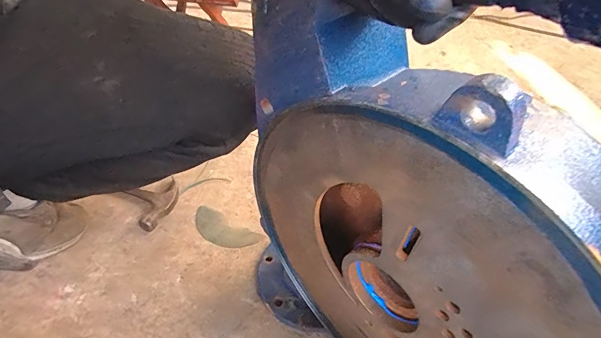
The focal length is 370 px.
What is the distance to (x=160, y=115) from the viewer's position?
1.424ft

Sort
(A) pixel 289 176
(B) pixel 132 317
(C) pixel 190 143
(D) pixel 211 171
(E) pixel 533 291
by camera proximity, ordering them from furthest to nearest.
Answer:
(D) pixel 211 171 → (B) pixel 132 317 → (C) pixel 190 143 → (A) pixel 289 176 → (E) pixel 533 291

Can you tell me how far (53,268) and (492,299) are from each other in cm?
68.8

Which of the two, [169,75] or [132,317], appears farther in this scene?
[132,317]

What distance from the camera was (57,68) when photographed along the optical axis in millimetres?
402

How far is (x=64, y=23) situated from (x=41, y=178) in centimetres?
21.7

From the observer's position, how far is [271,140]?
411 millimetres

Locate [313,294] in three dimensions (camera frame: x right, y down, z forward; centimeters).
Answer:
(1.9, 18.4, 53.5)

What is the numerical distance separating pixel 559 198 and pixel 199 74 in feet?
1.27

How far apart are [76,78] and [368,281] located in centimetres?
40.7

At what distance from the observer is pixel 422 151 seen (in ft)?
0.84

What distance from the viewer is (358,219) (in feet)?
1.78

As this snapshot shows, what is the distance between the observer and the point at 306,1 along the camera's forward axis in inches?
10.77

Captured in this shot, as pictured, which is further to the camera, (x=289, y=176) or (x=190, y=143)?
(x=190, y=143)

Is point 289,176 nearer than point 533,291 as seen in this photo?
No

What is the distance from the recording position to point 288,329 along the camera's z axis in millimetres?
593

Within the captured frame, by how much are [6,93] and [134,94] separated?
130 mm

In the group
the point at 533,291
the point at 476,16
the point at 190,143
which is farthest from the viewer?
the point at 476,16

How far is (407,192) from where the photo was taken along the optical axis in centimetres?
28.8

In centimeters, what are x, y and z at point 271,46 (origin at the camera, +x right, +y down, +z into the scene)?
(-2.6, -11.1, 33.1)

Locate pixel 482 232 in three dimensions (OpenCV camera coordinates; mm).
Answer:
(127, 44, 254)

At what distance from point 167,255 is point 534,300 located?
0.59 m

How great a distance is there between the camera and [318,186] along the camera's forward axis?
14.91 inches
